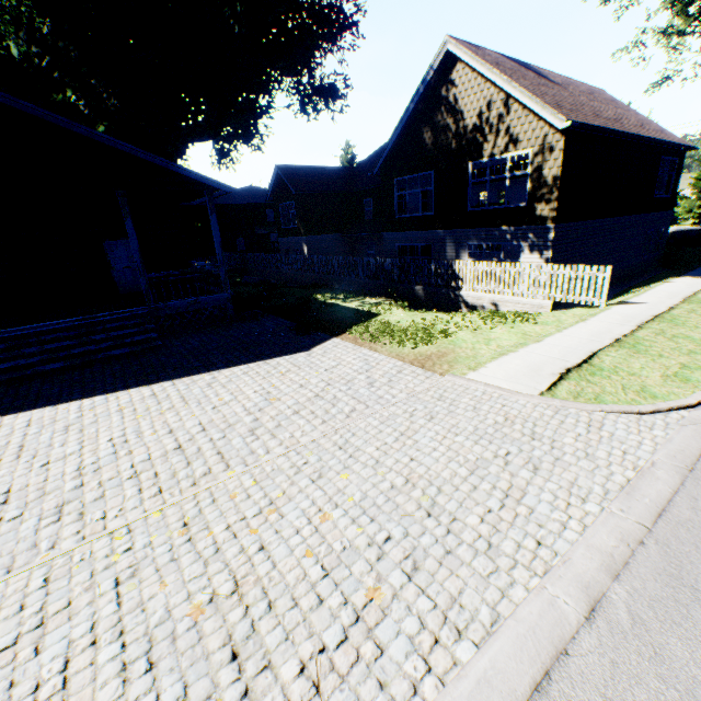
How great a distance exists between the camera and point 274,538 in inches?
142

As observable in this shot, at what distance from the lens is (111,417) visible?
6516mm

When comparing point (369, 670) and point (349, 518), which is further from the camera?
point (349, 518)

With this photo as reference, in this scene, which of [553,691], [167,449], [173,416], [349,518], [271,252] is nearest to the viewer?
[553,691]

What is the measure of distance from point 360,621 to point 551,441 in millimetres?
3463

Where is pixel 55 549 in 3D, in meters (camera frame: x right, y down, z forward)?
(-3.16, 2.13, 3.76)

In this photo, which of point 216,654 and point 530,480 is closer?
point 216,654

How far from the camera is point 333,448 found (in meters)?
5.07

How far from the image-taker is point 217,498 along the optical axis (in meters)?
4.28

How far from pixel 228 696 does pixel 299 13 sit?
3755cm

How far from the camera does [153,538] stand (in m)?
3.77

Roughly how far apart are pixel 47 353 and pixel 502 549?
13328 millimetres

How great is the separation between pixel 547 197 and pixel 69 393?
16.7 m

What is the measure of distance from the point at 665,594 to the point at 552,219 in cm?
1419

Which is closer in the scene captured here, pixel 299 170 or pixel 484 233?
pixel 484 233

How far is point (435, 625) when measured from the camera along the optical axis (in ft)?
8.98

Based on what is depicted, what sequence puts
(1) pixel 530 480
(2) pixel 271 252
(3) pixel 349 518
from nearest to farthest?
(3) pixel 349 518
(1) pixel 530 480
(2) pixel 271 252

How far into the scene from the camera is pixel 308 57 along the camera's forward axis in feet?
95.0

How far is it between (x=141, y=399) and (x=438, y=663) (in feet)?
22.6

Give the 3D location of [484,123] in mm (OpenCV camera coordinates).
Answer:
(5745, -9732, 15008)

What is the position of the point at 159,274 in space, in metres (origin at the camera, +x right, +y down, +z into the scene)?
(-6.15, -2.45, 11.27)

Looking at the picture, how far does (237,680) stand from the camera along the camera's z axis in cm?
247

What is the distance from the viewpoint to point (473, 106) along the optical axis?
15.2 meters
